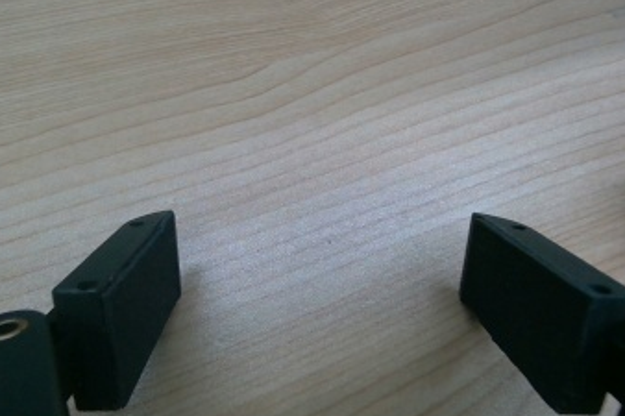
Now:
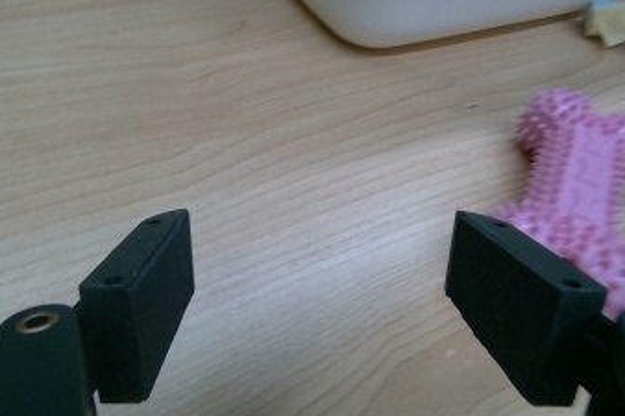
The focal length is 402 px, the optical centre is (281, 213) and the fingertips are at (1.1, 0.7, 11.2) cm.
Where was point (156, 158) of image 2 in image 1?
[224, 79]
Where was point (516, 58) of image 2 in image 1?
out of view
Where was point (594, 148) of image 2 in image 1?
out of view
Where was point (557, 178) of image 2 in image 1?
out of view
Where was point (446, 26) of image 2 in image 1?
out of view
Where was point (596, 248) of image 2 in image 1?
out of view
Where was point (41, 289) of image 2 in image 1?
[90, 236]
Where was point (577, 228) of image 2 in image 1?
out of view
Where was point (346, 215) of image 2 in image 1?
[471, 154]
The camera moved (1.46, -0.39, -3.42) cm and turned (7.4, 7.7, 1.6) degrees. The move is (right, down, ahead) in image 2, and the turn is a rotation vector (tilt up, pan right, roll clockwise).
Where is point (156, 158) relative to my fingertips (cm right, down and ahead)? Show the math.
In image 1: (224, 79)
Lens distortion: small
Corrected for the turn = (224, 79) rotated by (-7.4, -7.7, -1.6) degrees = (167, 134)
Parallax in y = 134 − 158 = -24 px
Pixels from centre = 134 − 213 = -79 px
Depth = (focal length × move down − pixels from centre × move ahead) / parallax = (402 × (-0.39) − (-79) × (-3.42)) / (-24) = (-156.78 − 270.18) / (-24) = -426.96 / (-24) = 17.8 cm
Right of the camera = (x − centre x) × depth / focal length = (156 − 281) × 17.8 / 402 = -5.5 cm
Down from the camera = (y − centre y) × depth / focal length = (158 − 213) × 17.8 / 402 = -2.4 cm
From the fingertips = (right, down, depth) − fingertips = (-5.5, -2.4, 17.8) − (1.1, 0.7, 11.2) = (-6.6, -3.1, 6.6) cm
Between the fingers? no
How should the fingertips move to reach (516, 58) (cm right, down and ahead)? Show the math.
In image 1: out of view, so can't triangulate
Depth ≈ 25.9 cm
Right of the camera ≈ 15.4 cm
Down from the camera ≈ -10.2 cm
From the fingertips = (right, down, depth) − fingertips = (15.4, -10.2, 25.9) − (1.1, 0.7, 11.2) = (14.3, -10.9, 14.7) cm
Between the fingers? no
